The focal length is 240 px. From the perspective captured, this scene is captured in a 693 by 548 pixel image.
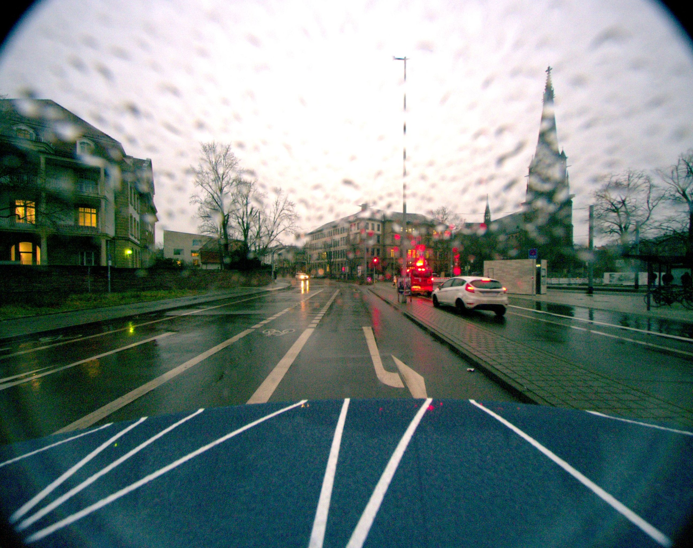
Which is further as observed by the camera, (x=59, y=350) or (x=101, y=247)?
(x=101, y=247)

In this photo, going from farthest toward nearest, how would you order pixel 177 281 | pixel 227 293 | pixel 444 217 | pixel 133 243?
pixel 444 217, pixel 133 243, pixel 177 281, pixel 227 293

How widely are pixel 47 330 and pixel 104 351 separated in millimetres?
4236

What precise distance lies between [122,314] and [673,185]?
70.9 meters

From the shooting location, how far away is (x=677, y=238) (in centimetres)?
3824

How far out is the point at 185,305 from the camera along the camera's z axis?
541 inches

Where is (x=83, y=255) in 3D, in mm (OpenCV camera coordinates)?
(-32248, -2589, 29657)

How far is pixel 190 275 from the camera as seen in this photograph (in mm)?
26375

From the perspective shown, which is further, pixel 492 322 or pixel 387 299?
pixel 387 299

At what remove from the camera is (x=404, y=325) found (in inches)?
310

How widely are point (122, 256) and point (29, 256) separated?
992 centimetres

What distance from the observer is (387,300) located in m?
14.4

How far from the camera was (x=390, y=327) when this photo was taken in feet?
25.2

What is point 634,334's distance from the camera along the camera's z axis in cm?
710

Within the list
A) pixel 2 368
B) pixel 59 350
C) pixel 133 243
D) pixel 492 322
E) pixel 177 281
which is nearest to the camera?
pixel 2 368

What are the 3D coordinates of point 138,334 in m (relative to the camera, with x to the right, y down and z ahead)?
(-6.51, 1.79, 7.56)

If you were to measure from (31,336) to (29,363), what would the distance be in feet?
10.1

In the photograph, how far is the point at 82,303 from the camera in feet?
41.3

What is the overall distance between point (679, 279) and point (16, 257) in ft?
224

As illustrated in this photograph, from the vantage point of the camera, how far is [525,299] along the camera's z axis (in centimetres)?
1876

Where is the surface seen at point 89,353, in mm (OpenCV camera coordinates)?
(-6114, 1818, 5753)

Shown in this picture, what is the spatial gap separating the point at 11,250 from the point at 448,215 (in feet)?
248

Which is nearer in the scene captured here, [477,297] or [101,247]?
[477,297]
